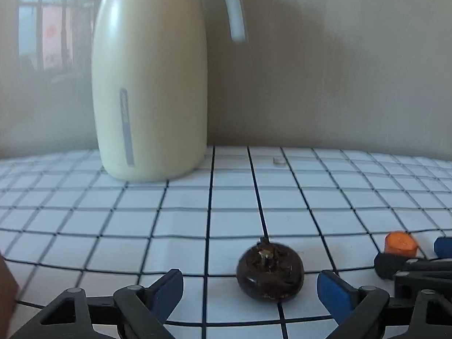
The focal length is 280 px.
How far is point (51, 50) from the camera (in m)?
0.289
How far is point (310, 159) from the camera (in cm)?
36.8
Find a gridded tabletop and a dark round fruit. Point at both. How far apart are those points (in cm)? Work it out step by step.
Gridded tabletop: pixel (184, 208), depth: about 25.5 cm
Dark round fruit: pixel (270, 272), depth: about 16.1 cm
Difference in the image plane: about 8.4 cm
Depth difference = 25.5 - 16.1 = 9.4 cm
Distance = sqrt(difference in the image plane^2 + depth difference^2) = sqrt(8.4^2 + 9.4^2) = 12.6 cm
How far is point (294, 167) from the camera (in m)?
0.341
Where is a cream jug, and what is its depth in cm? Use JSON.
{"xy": [149, 79], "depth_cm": 22.7}
